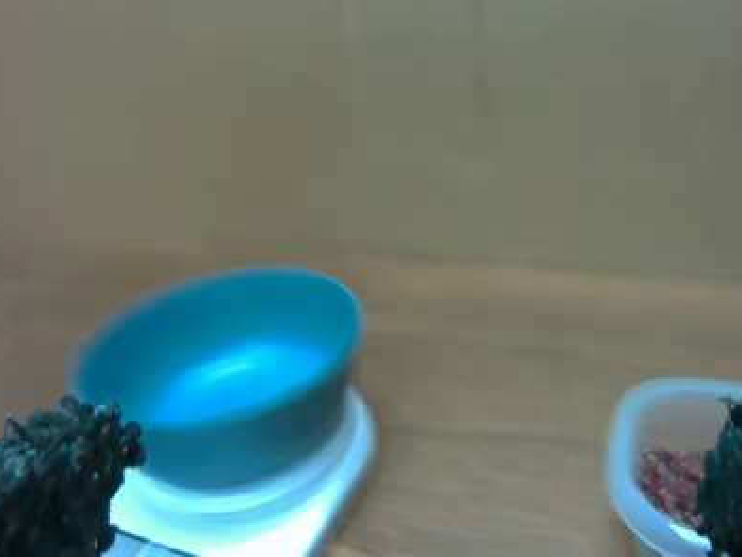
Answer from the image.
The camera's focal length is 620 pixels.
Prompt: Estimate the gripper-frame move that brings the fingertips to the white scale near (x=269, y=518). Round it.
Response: left: 9 cm; down: 22 cm; forward: 16 cm

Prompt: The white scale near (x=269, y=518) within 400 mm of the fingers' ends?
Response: yes

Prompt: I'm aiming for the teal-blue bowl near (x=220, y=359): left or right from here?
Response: left

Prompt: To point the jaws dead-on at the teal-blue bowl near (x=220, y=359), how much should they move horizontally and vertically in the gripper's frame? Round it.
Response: left: 15 cm; down: 20 cm

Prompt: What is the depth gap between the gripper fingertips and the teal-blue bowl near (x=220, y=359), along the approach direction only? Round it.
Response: 28 cm

